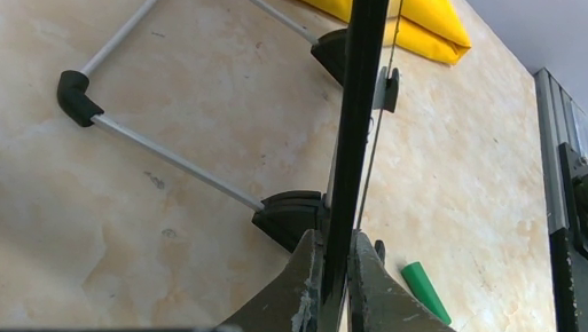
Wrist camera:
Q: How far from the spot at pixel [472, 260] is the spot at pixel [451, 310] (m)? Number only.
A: 0.061
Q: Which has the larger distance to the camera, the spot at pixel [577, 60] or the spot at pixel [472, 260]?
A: spot at pixel [577, 60]
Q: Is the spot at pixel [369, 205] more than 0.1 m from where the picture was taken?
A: Yes
